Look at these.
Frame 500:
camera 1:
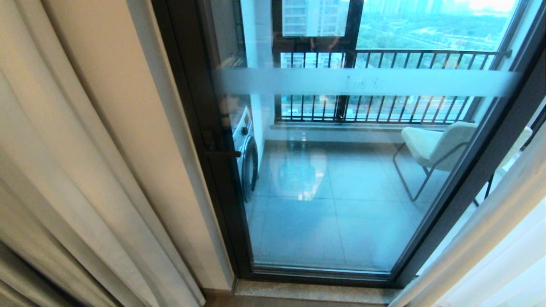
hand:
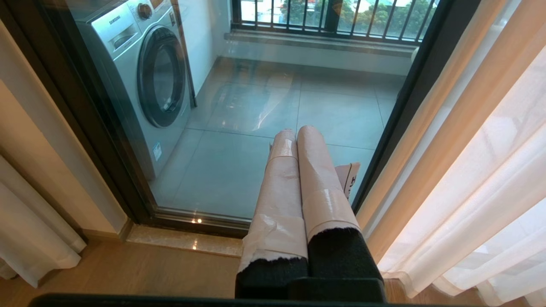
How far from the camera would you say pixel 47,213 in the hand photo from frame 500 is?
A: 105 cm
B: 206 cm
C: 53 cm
A
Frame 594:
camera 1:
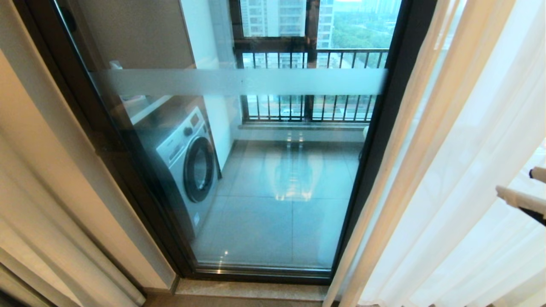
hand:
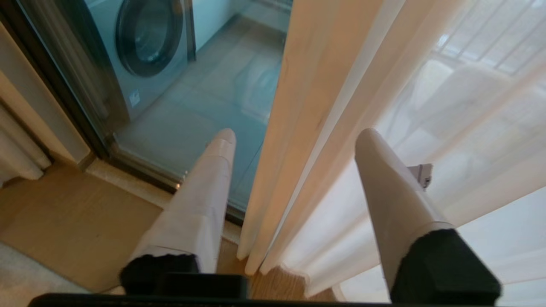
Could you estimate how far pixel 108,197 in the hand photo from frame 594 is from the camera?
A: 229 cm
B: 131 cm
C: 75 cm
B
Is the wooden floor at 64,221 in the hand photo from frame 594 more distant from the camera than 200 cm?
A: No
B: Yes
A
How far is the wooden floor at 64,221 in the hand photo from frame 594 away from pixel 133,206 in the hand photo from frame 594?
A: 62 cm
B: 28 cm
B
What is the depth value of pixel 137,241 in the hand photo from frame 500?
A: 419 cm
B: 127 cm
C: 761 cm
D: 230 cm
B
